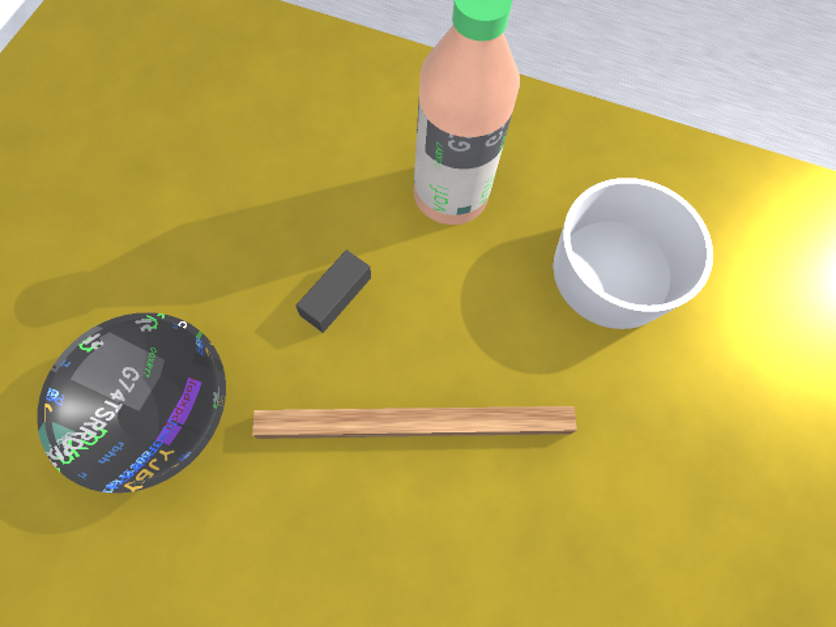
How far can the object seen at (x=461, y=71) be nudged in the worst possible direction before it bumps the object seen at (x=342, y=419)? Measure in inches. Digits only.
6

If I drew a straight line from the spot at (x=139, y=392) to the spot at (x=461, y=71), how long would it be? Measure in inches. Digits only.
12

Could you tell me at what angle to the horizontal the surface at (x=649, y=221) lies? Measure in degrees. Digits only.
84

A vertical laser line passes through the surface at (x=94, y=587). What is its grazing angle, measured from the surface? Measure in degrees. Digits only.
90

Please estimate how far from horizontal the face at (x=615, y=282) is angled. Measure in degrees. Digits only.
0

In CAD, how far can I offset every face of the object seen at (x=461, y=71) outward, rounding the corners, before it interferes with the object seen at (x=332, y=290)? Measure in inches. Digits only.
3

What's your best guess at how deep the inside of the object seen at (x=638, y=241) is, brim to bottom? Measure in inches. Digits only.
2

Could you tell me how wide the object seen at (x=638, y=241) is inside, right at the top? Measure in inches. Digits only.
4

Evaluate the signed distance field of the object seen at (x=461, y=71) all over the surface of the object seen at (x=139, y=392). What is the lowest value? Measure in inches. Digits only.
7

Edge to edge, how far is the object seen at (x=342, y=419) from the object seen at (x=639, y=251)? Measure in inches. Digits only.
3

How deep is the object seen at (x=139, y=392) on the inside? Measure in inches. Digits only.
1

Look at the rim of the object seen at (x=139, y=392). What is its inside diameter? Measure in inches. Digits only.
4

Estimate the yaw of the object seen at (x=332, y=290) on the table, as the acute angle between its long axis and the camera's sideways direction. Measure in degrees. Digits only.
53

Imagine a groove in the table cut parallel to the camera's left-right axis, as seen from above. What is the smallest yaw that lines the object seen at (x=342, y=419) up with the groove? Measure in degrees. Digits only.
1

